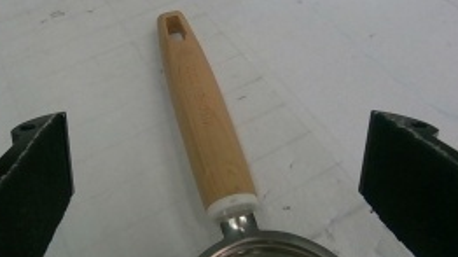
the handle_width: 0.022 m
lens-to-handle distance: 0.150 m
